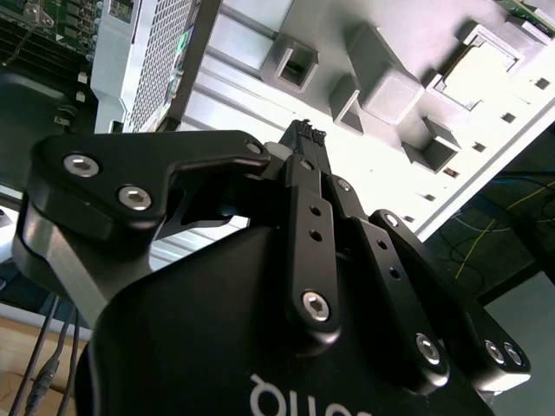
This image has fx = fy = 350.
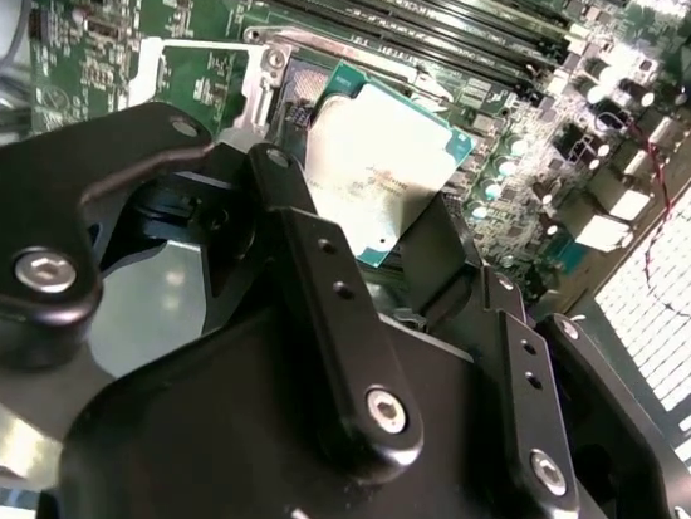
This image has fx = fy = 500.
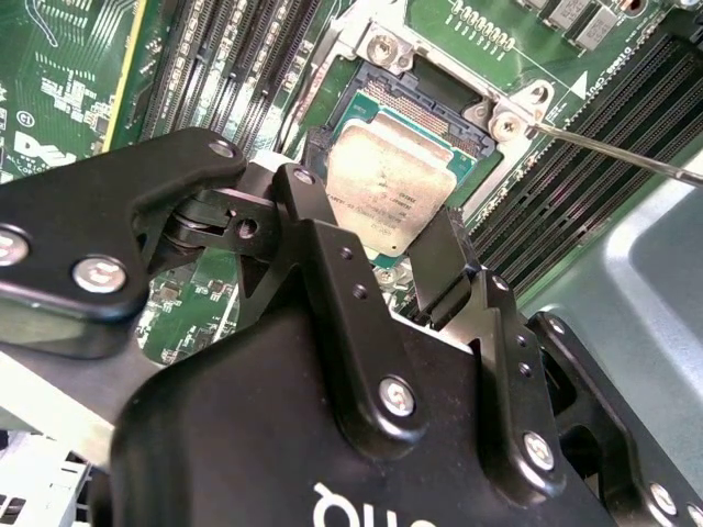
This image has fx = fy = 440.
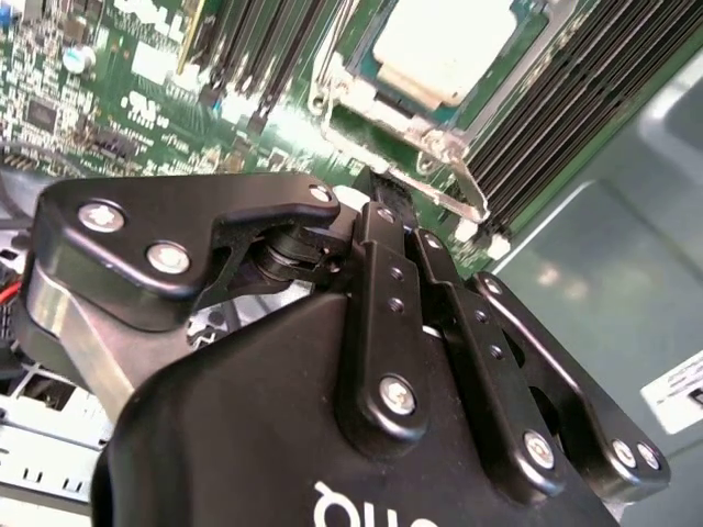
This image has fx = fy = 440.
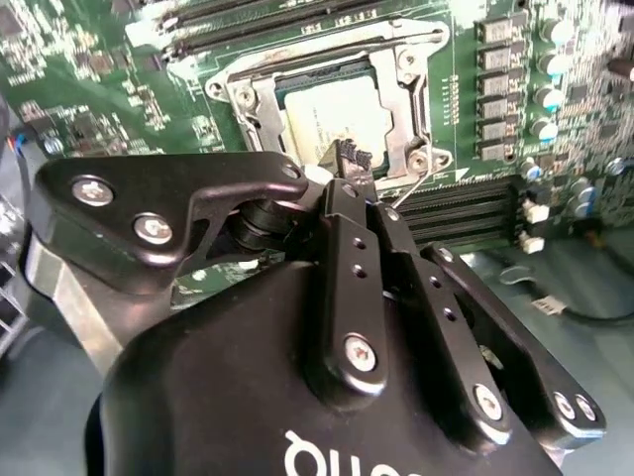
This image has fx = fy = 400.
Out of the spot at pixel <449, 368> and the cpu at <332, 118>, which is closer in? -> the spot at pixel <449, 368>
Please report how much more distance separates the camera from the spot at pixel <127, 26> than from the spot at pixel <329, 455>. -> 8.6 cm
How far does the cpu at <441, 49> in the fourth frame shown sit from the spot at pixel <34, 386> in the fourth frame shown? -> 23.3 cm
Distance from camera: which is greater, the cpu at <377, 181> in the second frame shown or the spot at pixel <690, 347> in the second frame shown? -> the spot at pixel <690, 347> in the second frame shown
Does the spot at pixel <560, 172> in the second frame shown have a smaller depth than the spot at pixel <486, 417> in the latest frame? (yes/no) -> no
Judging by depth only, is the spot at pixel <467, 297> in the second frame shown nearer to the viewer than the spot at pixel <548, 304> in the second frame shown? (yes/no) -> yes
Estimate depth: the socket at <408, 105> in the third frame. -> 13.5 cm
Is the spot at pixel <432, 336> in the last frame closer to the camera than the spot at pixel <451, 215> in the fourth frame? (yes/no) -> yes
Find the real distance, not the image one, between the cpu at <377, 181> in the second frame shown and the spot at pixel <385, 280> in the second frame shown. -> 16.6 cm
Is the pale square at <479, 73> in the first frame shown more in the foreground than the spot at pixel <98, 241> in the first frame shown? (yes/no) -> no
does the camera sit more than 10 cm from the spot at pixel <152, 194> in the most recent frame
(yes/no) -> no
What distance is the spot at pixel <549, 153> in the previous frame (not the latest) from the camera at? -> 19.8 cm
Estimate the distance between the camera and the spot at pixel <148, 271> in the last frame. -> 7.0 cm
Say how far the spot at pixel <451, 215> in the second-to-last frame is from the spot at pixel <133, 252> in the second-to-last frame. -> 15.7 cm
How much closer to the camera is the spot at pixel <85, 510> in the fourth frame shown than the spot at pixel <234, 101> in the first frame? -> 11.9 cm
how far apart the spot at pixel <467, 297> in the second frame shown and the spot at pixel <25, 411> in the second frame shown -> 10.0 cm
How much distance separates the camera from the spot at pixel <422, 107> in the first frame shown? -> 34.8 cm
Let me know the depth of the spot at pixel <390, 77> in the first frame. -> 19.5 cm
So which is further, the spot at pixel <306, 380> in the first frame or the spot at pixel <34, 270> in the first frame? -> the spot at pixel <34, 270> in the first frame
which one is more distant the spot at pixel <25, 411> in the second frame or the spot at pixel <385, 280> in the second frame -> the spot at pixel <385, 280> in the second frame
